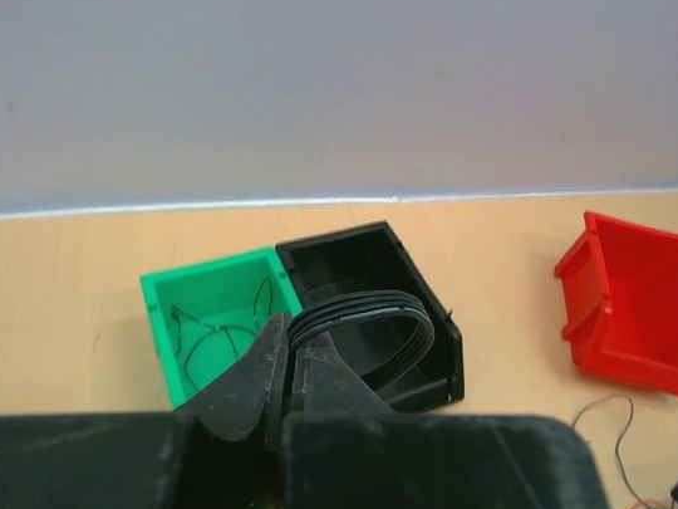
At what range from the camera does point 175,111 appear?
1.558ft

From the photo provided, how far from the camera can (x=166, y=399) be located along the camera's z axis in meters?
0.418

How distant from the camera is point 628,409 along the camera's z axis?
1.634 feet

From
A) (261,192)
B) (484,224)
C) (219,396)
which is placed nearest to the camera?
(219,396)

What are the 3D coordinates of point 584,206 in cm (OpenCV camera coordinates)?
(34.0, -6.6, 69.6)

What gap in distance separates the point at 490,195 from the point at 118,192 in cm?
47.0

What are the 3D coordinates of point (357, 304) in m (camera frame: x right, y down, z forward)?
(0.004, 0.012, 0.121)

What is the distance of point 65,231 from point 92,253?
43 mm

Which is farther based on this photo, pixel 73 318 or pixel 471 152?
pixel 471 152

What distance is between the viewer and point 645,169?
715 mm

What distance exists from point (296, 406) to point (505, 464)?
0.052 meters

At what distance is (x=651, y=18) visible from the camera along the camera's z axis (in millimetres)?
515

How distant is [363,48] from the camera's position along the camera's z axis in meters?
0.469

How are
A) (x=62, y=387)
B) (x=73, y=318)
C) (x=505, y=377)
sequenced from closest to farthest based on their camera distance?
(x=62, y=387) → (x=73, y=318) → (x=505, y=377)

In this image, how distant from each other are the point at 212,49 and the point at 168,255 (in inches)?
8.34

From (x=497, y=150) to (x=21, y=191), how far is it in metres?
0.545

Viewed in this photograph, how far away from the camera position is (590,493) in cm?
3.1

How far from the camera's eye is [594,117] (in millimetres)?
609

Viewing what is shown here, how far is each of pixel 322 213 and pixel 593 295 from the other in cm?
30.7

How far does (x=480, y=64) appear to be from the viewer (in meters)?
0.513

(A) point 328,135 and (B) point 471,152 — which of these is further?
(B) point 471,152

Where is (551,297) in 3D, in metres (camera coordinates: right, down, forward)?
(0.246, 0.050, 0.578)

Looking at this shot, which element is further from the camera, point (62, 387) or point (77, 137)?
point (77, 137)
